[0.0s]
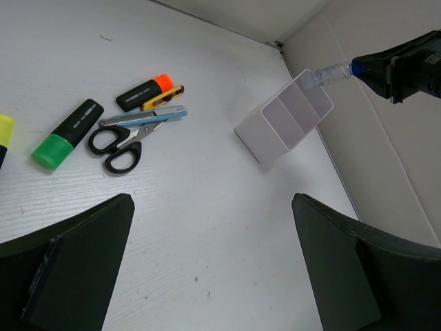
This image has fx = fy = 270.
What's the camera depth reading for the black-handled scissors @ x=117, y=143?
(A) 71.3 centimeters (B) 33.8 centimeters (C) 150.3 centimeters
B
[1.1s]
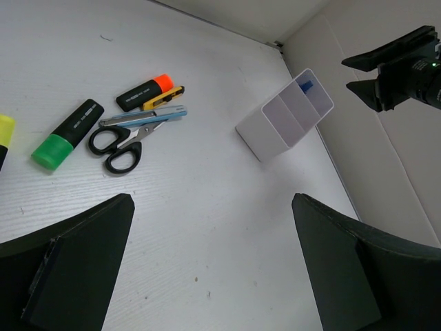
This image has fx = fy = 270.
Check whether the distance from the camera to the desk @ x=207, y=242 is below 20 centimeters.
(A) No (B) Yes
A
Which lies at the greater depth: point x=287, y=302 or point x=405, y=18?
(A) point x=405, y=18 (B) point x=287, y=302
A
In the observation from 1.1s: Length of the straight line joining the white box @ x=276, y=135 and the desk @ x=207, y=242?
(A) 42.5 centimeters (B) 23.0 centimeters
B
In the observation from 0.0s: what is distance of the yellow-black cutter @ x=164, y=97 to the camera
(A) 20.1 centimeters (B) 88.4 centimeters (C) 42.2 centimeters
C
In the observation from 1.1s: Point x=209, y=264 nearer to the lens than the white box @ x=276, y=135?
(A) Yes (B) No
A
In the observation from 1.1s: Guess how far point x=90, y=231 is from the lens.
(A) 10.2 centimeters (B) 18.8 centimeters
A
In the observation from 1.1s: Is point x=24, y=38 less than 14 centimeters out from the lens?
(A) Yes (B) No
B
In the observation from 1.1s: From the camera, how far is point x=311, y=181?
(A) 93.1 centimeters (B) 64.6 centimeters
B
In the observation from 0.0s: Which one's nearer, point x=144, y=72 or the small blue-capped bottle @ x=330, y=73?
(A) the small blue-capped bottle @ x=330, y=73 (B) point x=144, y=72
B
